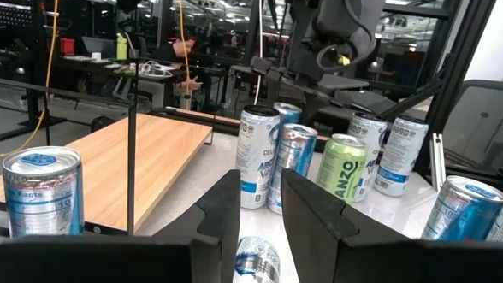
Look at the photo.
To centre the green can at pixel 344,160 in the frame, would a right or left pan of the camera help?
Right.
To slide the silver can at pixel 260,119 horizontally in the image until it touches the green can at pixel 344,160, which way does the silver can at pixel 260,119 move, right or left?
Right.
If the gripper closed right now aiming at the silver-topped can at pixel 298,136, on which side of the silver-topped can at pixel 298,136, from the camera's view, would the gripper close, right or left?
Left.
